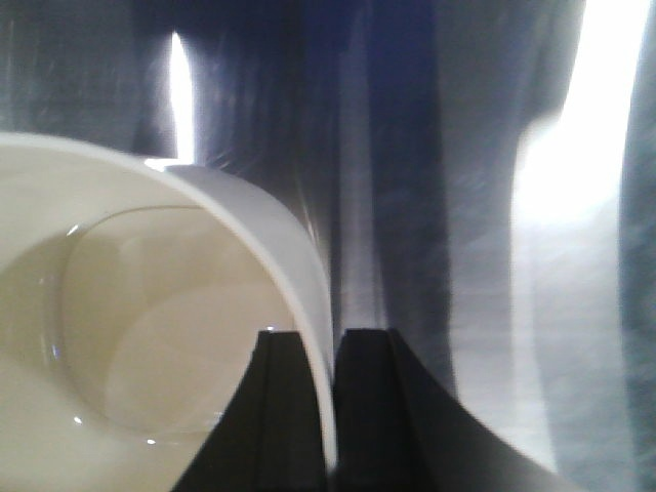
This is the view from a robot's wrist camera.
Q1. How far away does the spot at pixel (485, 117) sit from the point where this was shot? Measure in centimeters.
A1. 23.1 cm

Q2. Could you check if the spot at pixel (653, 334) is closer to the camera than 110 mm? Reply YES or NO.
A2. NO

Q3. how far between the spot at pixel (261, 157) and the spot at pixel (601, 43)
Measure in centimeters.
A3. 16.3 cm

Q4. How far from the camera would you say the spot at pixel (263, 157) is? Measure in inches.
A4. 9.2 in

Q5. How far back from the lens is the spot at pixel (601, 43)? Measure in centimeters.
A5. 23.3 cm

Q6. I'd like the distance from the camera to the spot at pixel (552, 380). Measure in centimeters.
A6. 22.8 cm

